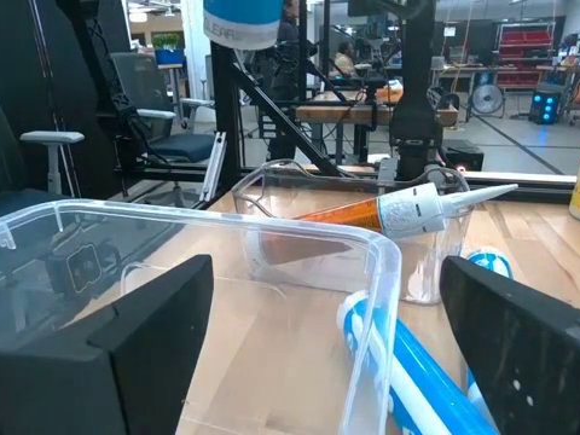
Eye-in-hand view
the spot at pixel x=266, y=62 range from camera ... 231.1cm.
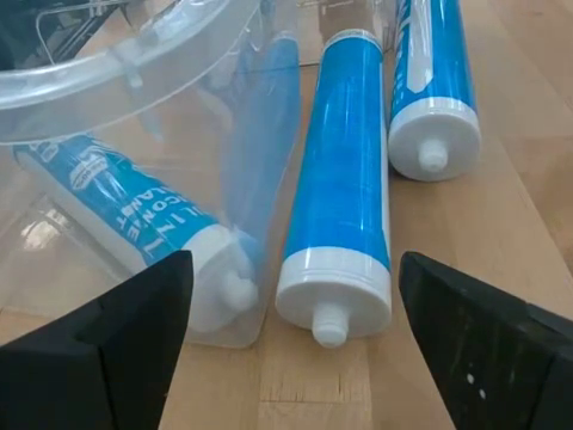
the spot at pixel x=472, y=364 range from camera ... 7.9cm.
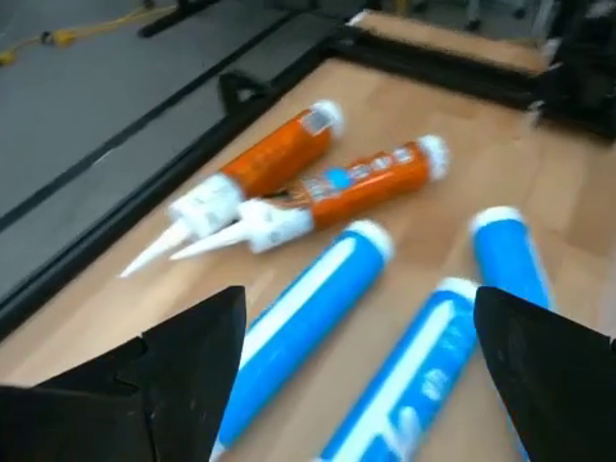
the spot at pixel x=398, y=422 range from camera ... 25.4cm.
